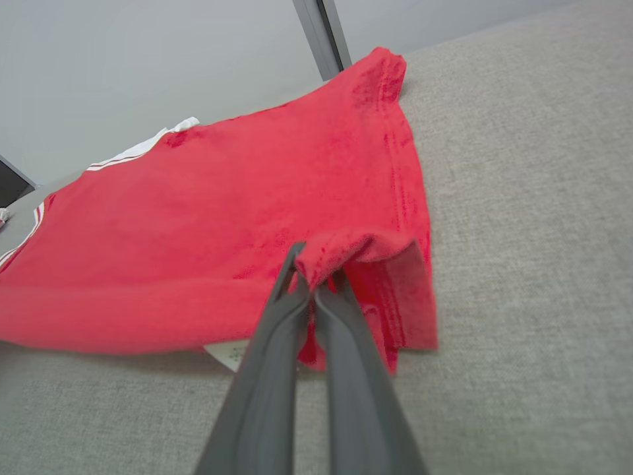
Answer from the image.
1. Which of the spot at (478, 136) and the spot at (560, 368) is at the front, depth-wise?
spot at (560, 368)
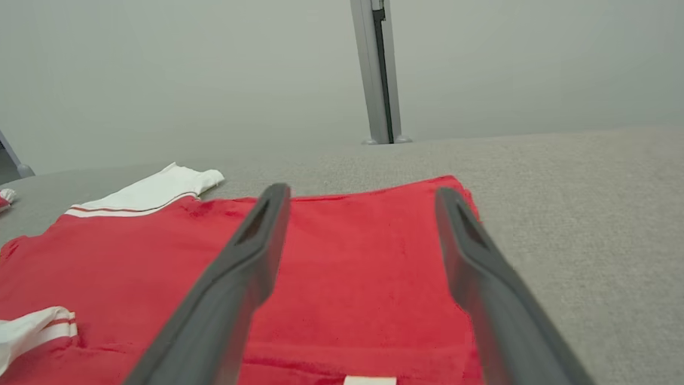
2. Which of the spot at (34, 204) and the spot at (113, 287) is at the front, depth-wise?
spot at (113, 287)
